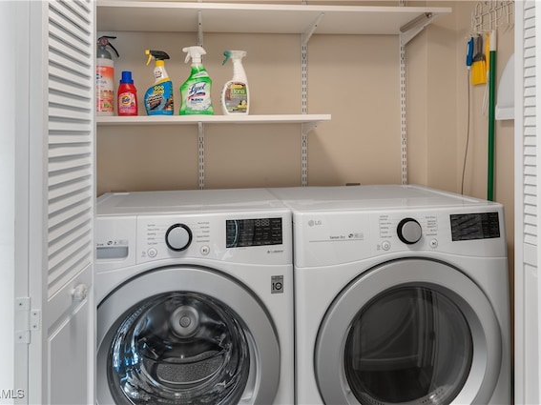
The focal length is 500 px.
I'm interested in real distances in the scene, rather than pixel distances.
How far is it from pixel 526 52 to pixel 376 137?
1.08m

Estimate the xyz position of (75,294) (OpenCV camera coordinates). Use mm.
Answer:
(-459, 218, 1162)

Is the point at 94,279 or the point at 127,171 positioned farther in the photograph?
the point at 127,171

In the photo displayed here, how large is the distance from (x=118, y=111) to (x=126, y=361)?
3.34ft

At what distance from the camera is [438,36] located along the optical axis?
2.26 meters

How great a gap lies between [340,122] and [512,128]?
29.9 inches

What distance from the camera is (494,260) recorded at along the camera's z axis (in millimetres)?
1595

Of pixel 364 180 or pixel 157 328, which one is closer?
pixel 157 328

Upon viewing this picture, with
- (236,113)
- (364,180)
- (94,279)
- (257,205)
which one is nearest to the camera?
(94,279)

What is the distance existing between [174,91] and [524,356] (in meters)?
1.70

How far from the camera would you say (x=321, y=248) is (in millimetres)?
1509

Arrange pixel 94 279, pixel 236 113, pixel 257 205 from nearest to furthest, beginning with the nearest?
pixel 94 279 → pixel 257 205 → pixel 236 113

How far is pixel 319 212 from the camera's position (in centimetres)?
152

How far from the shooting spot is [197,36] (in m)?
2.24

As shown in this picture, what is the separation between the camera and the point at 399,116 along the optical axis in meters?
2.42

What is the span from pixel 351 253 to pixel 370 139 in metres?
1.02

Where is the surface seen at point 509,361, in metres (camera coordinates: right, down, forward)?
(0.77, 0.52, 1.62)

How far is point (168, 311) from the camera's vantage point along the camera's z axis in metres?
1.56

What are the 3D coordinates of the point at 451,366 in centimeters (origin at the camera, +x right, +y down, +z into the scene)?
(61, 55, 166)

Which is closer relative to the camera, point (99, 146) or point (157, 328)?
point (157, 328)

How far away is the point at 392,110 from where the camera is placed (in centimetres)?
241

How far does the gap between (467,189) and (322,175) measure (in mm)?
655

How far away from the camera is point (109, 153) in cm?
224
